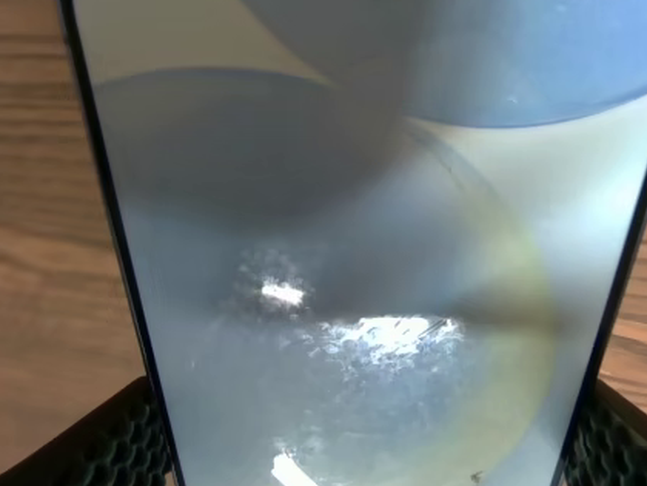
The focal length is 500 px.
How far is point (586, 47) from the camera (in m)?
0.06
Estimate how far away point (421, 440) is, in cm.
8.8
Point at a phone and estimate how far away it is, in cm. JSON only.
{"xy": [381, 121], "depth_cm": 6.3}
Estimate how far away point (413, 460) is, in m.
0.09
